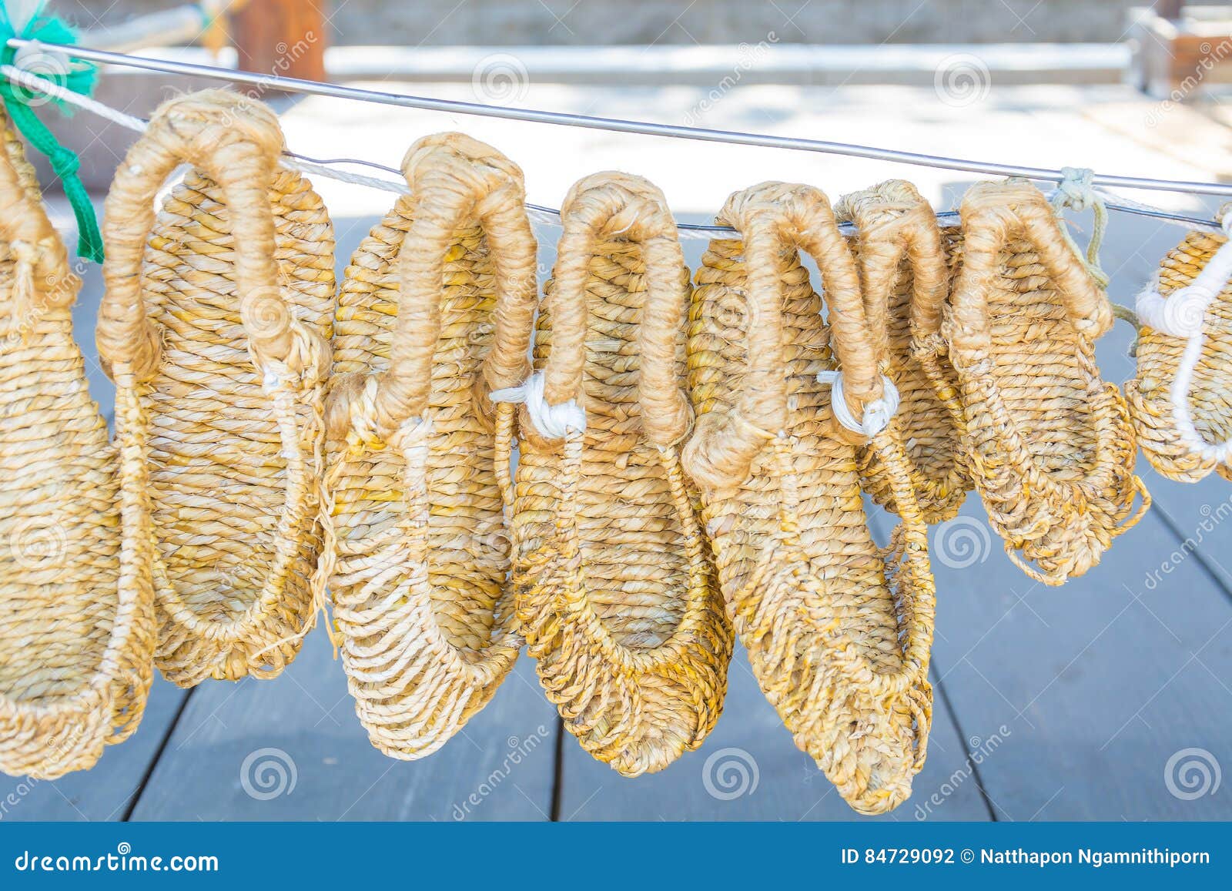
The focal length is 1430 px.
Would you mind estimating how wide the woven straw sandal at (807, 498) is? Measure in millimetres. I'd say 84 mm.
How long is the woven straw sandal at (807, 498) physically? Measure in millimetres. Best guess, 256 mm.
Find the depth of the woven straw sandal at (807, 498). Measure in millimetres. I'd estimate 599 mm.
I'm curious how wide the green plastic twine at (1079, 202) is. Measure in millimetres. Around 19 mm across.
